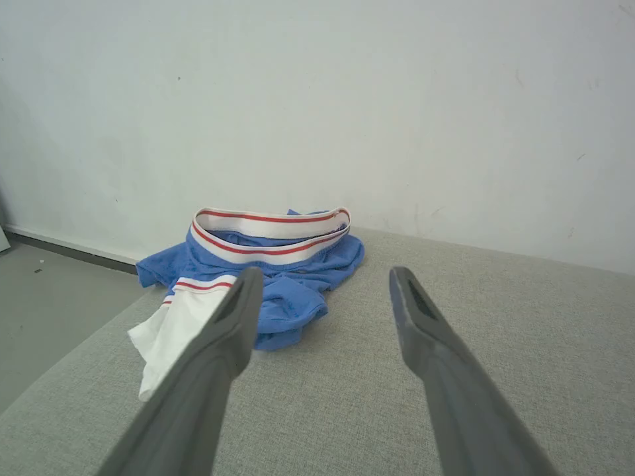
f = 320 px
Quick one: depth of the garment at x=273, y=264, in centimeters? About 34.7 cm
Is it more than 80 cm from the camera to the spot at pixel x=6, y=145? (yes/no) Yes
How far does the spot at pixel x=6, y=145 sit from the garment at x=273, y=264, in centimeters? About 122.5 cm
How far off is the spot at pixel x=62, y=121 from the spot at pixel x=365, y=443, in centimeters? About 109.4 cm
